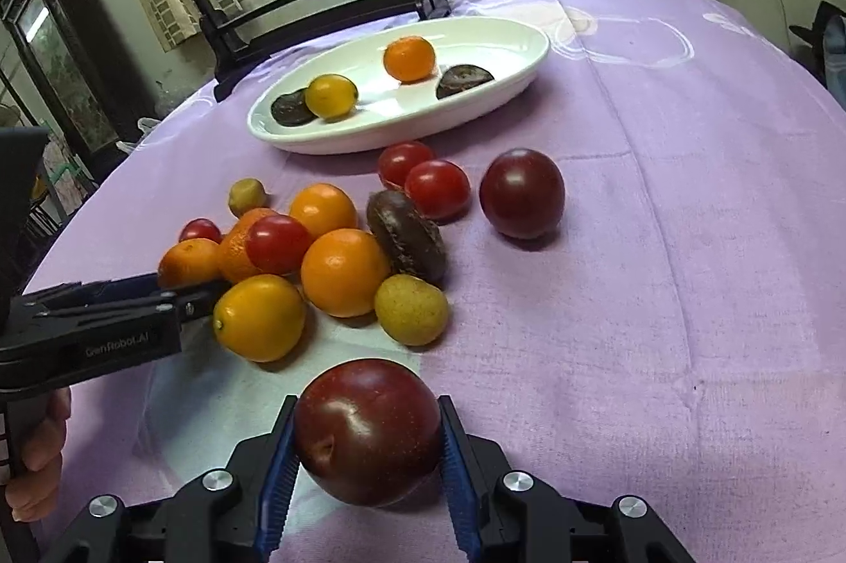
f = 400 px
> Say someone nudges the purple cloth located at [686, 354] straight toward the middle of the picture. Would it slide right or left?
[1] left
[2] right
1
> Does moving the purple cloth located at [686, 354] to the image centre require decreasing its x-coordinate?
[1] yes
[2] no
1
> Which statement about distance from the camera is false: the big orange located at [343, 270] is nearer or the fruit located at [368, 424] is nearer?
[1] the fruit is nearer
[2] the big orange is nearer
2
